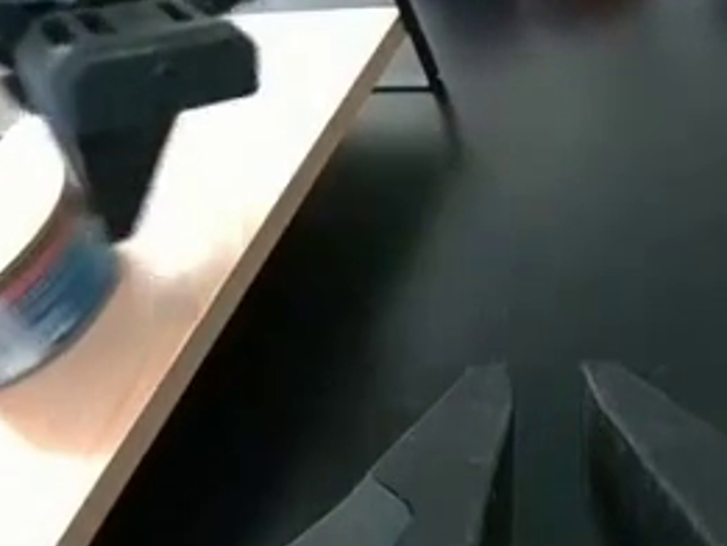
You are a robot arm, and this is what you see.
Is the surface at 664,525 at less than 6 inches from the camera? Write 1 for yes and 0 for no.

1

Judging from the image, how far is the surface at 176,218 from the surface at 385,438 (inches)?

5.2

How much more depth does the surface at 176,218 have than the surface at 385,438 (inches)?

2.4

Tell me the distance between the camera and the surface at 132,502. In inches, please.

13.7

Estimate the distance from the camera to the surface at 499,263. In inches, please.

13.9

